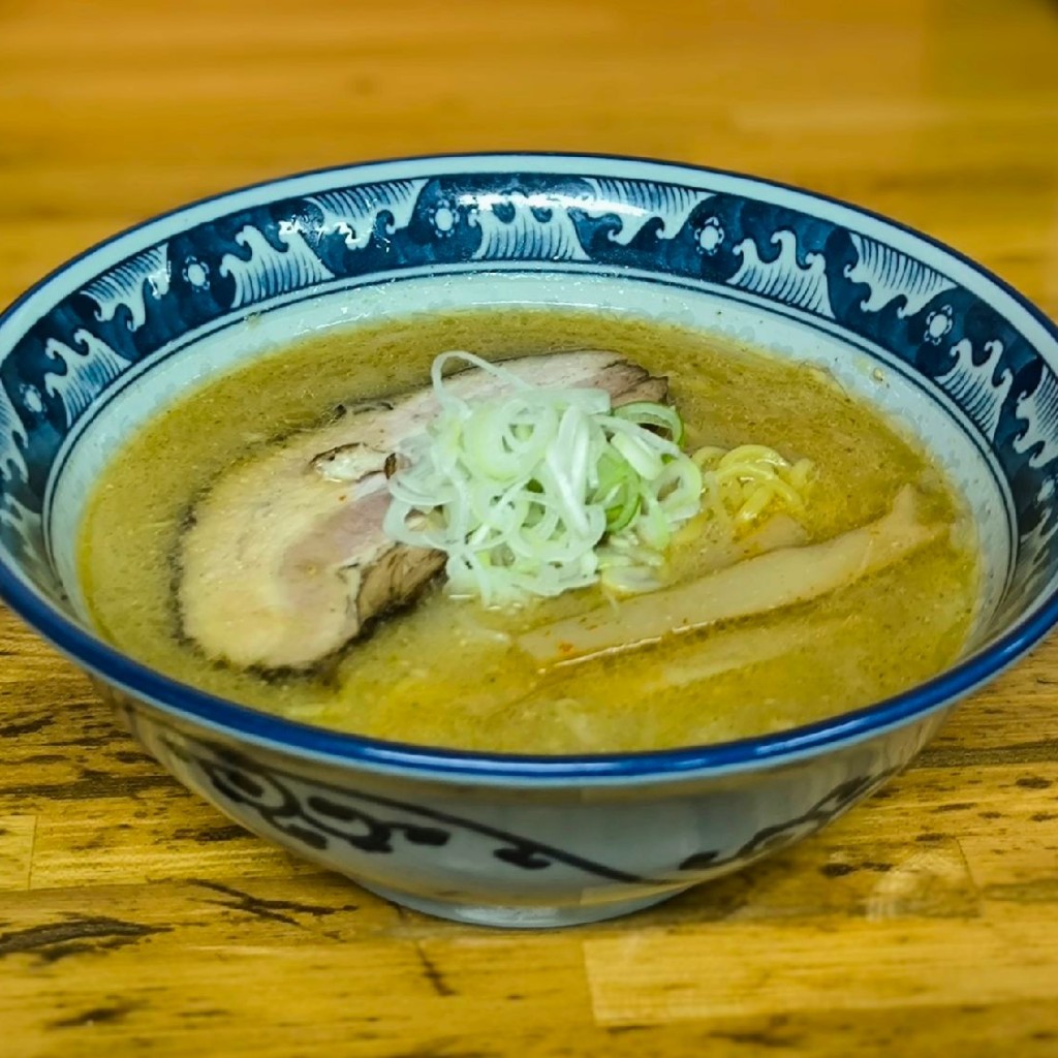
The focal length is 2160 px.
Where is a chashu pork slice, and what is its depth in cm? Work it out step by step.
Location: (329, 517)
Edges: (185, 626), (617, 355)
Apparent span = √((617 - 185)² + (626 - 355)²) = 510 px
Actual span ≈ 9.8 cm
Depth = focal length × actual span / apparent span = 2160 × 9.8 / 510 = 41.5 cm
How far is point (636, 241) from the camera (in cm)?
49.8
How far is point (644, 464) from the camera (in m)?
0.421
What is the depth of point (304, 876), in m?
0.392
